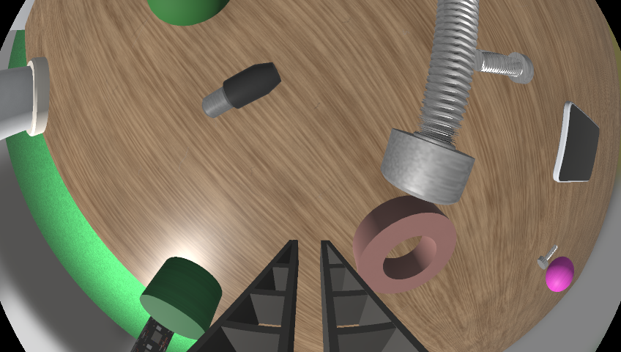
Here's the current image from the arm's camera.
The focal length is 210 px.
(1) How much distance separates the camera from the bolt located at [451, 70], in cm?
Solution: 5.7 cm.
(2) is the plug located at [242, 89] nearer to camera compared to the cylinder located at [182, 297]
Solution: Yes.
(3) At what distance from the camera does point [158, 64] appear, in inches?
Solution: 3.1 in.
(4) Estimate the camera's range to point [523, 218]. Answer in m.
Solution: 0.112 m.
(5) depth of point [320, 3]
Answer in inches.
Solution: 2.8 in.
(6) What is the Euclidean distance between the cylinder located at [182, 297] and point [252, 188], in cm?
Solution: 8.6 cm.
